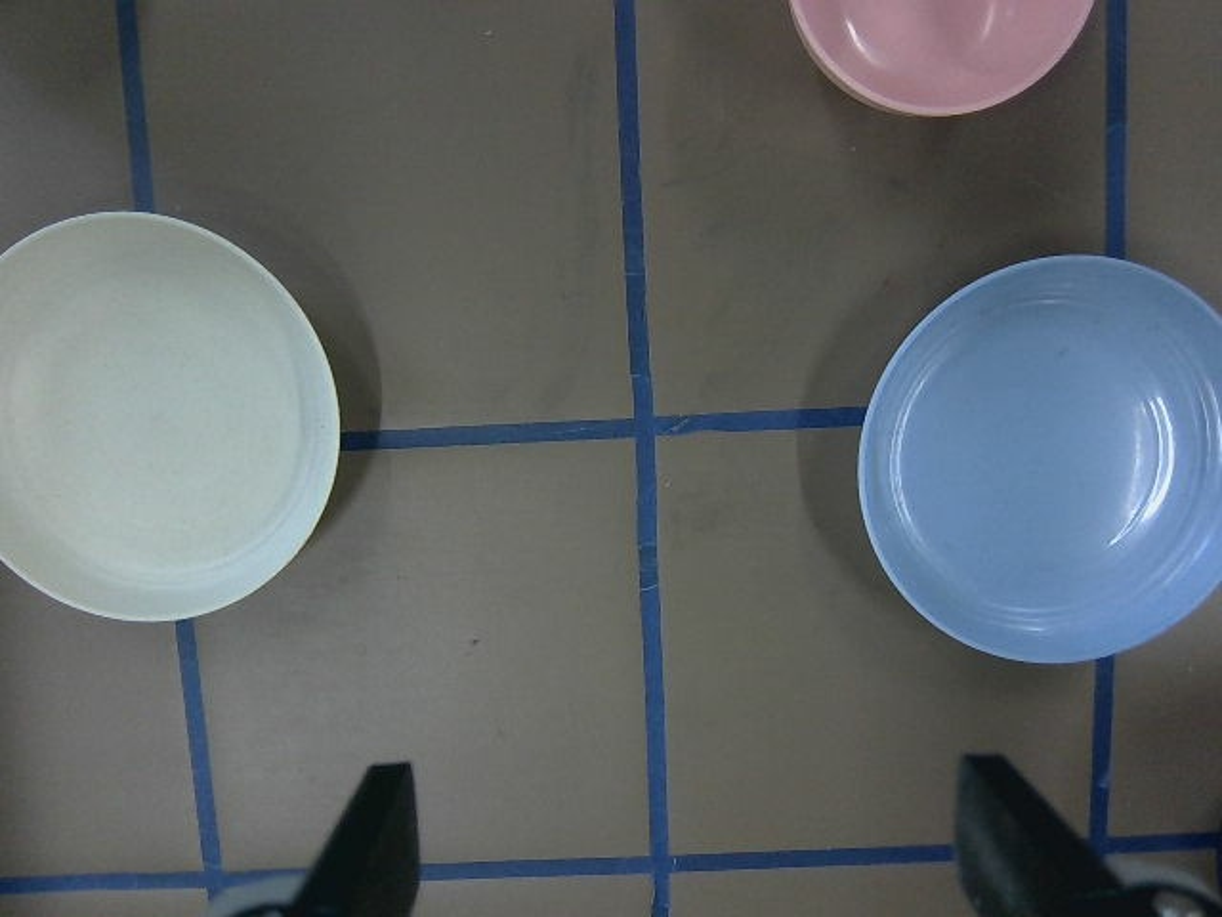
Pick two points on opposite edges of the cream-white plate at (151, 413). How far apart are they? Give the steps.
Physical size ≈ 19.8 cm
Edge pixels: (169, 218), (169, 619)
Size in the image = 619 - 218 = 401 px
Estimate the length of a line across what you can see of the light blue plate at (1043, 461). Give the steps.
Physical size ≈ 20.1 cm
Edge pixels: (1039, 258), (1039, 663)
Size in the image = 663 - 258 = 405 px
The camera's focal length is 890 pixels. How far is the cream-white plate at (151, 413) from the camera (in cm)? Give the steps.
Distance from the camera = focal length * physical size / size in the image = 890 * 19.8 / 401 = 43.9 cm
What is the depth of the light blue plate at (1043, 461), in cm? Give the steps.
Distance from the camera = focal length * physical size / size in the image = 890 * 20.1 / 405 = 44.2 cm
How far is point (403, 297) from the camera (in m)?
0.449
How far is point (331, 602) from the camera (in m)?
0.468
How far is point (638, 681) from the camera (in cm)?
47.2
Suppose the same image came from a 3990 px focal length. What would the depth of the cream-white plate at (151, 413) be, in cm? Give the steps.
Distance from the camera = focal length * physical size / size in the image = 3990 * 19.8 / 401 = 197.0 cm
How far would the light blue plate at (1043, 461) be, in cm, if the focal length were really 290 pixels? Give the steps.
Distance from the camera = focal length * physical size / size in the image = 290 * 20.1 / 405 = 14.4 cm
